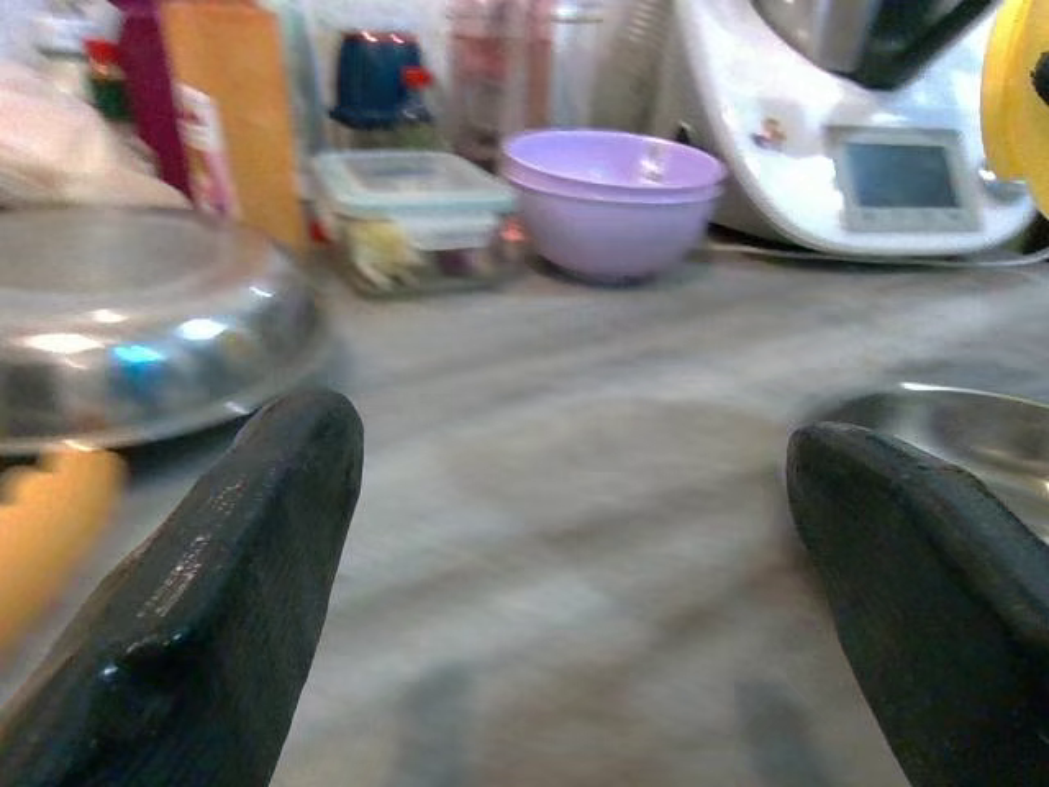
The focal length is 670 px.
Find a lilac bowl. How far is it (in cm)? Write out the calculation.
Location: (610, 195)
Edges: (518, 200), (711, 213)
Apparent span = √((711 − 518)² + (213 − 200)²) = 193 px
Real span ≈ 12.0 cm
Depth = focal length × real span / apparent span = 670 × 12.0 / 193 = 41.7 cm
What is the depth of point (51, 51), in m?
0.40
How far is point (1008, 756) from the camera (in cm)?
6.0
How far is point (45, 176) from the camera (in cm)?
29.9
